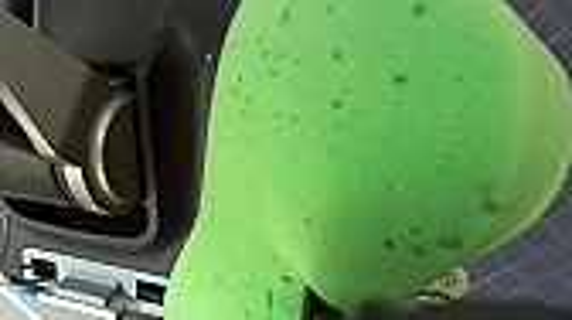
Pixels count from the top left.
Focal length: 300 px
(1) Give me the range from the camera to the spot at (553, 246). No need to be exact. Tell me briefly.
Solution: It's 572 mm away.
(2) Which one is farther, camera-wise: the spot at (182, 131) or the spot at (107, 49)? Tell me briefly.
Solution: Looks like the spot at (107, 49).
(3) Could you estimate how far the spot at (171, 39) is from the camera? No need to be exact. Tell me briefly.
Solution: About 282 mm from the camera.
